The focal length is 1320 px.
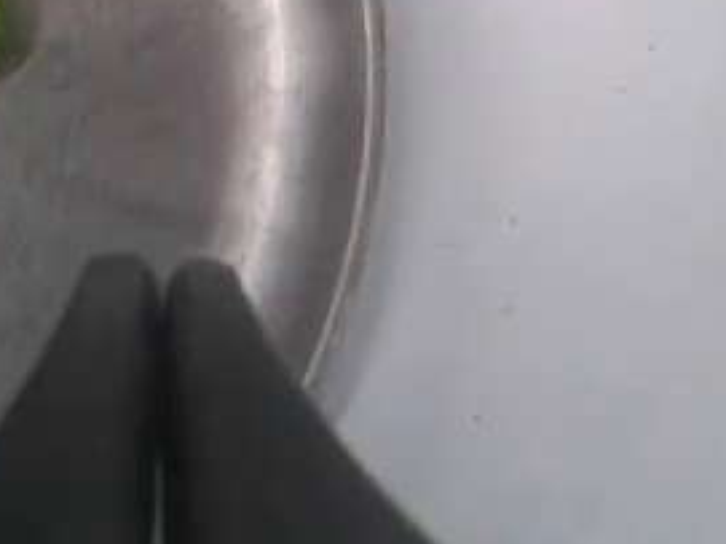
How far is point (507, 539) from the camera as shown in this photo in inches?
10.59

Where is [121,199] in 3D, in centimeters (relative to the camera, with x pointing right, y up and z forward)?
(-4.4, 1.3, 23.9)

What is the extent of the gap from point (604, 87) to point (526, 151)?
2.1 centimetres

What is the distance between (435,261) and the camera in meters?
0.263

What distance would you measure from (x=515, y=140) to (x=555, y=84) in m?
0.014

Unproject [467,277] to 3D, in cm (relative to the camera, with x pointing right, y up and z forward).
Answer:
(2.0, -0.1, 26.5)

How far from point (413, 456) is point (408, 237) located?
41 millimetres

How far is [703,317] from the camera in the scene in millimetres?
276

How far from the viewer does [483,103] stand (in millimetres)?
264

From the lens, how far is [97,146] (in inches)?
9.33

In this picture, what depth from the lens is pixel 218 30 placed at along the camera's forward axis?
24.3 cm

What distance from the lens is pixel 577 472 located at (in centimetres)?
27.2

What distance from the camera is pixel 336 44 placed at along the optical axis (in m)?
0.248

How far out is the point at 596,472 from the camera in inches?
10.73

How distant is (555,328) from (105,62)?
0.102m

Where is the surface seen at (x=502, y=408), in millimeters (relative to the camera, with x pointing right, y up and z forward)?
(26, -26, 268)
